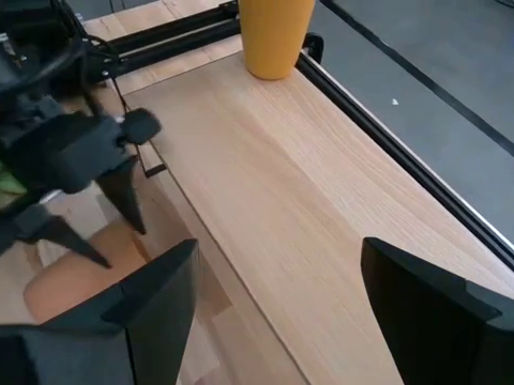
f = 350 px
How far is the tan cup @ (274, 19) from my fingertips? roughly 321 millimetres
